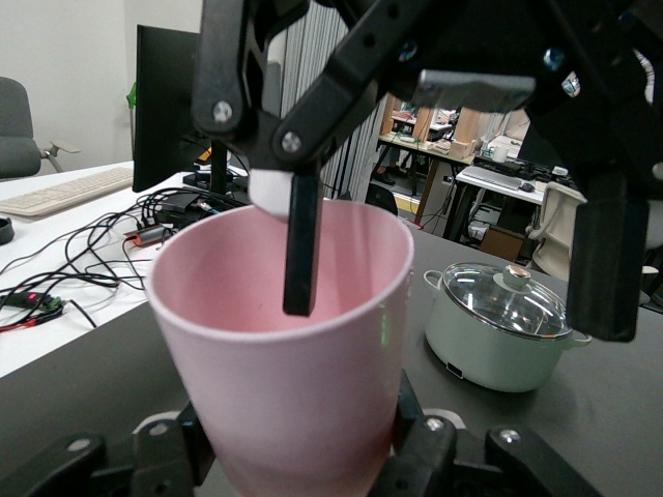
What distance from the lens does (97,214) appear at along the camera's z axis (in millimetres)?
1017

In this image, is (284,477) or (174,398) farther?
(174,398)

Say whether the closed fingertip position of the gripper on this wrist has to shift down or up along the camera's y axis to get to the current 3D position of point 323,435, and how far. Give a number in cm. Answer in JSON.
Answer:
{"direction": "up", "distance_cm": 1.8}

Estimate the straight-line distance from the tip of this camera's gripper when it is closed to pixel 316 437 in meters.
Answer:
0.07

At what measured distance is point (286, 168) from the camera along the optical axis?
0.380 ft

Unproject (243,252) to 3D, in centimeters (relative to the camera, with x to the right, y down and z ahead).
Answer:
(-3.1, 0.0, 13.6)

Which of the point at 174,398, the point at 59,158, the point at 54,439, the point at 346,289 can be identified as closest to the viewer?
the point at 346,289

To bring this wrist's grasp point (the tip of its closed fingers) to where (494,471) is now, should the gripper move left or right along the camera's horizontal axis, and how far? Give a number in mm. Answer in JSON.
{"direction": "right", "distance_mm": 51}

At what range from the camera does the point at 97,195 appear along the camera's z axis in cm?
111.3

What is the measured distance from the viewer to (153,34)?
731mm

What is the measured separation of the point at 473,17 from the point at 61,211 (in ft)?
3.77

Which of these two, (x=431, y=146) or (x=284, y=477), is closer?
(x=284, y=477)

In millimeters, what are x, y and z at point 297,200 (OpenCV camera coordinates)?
(-11, -15, 116)

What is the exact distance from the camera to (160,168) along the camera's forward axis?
893mm

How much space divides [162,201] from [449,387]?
81.5cm

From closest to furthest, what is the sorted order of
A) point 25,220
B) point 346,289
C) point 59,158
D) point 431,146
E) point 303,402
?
point 303,402
point 346,289
point 25,220
point 59,158
point 431,146

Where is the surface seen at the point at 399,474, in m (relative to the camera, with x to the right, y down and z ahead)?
(0.014, 0.048, 0.086)

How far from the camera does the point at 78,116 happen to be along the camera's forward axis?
2.19 meters

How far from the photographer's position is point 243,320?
0.14m

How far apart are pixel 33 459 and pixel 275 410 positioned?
6.5 centimetres

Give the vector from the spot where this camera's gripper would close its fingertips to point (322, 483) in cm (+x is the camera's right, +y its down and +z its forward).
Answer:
(0.7, 0.0, -5.6)

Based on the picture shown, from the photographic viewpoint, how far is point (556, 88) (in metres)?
0.12

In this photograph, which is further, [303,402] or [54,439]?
[54,439]

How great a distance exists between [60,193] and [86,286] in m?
0.45

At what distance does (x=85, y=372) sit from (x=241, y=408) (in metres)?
0.61

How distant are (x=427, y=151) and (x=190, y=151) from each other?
6.051ft

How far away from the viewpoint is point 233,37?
0.11 m
